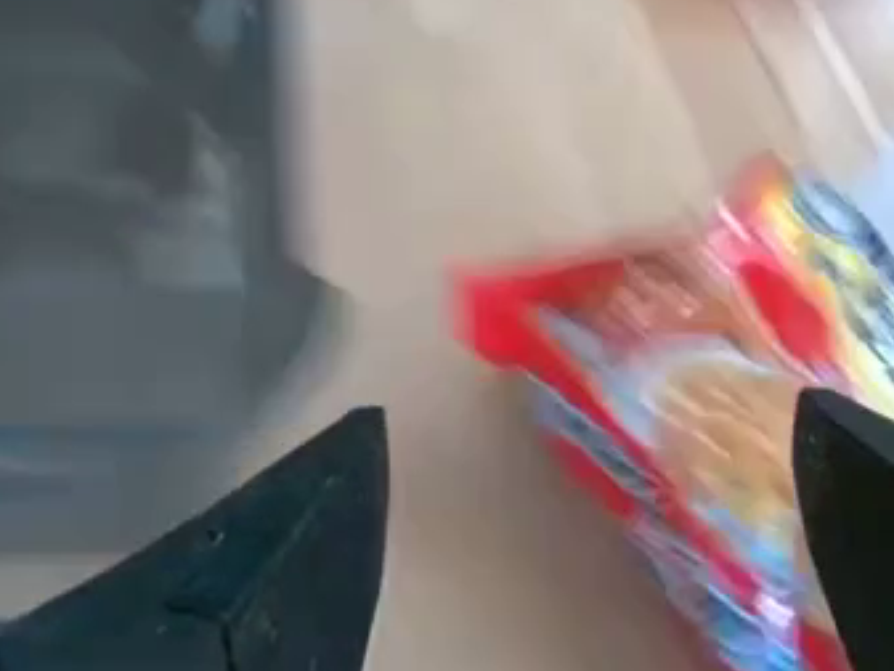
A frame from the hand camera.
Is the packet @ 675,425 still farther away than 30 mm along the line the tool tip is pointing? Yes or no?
yes

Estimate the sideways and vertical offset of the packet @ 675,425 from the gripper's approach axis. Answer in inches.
It's 1.0 in right and 1.1 in down.

